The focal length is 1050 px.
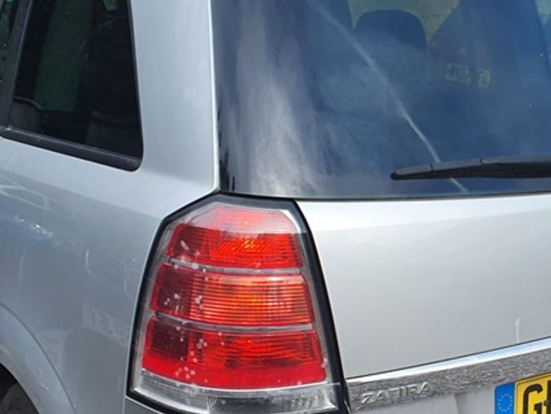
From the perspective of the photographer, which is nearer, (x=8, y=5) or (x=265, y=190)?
(x=265, y=190)

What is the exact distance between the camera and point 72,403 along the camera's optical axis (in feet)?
7.18

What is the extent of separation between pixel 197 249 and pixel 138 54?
46cm

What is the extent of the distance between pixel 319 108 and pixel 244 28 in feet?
0.66

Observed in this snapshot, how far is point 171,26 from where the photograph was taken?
2.07 m

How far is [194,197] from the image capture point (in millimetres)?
1949

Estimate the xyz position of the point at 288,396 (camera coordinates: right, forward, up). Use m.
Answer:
(0.02, 1.88, -0.34)

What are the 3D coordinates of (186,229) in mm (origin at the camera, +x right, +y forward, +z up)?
(-158, 1930, -42)

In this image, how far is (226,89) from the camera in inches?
77.1

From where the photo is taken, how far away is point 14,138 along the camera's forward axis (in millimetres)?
2568

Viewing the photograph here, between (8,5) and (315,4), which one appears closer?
(315,4)

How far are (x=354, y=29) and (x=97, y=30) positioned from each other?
60 centimetres

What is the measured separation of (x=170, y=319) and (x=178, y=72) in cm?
47

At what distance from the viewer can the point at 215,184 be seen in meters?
1.94

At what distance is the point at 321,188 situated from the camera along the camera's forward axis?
1.92 m

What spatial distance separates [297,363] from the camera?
1.88 metres

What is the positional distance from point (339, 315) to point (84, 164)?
68 cm

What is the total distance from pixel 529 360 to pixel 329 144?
2.01 ft

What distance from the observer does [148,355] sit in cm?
197

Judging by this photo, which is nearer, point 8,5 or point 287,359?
point 287,359

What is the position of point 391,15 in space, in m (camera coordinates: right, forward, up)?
(0.23, 2.08, 0.38)
